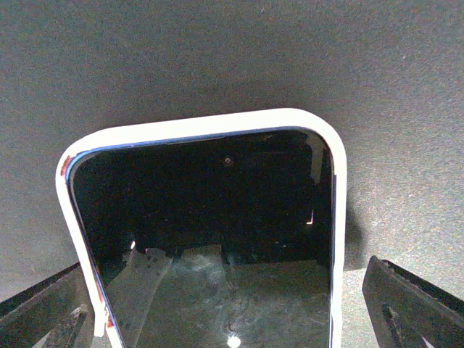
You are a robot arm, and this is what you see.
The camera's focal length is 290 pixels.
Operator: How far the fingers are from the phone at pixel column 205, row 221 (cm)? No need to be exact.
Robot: 3cm
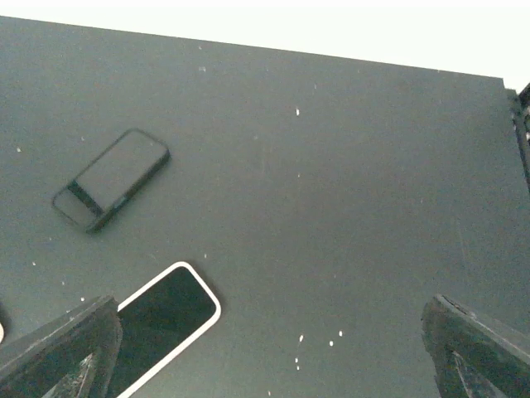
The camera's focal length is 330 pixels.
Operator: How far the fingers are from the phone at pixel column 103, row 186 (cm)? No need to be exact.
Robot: 38cm
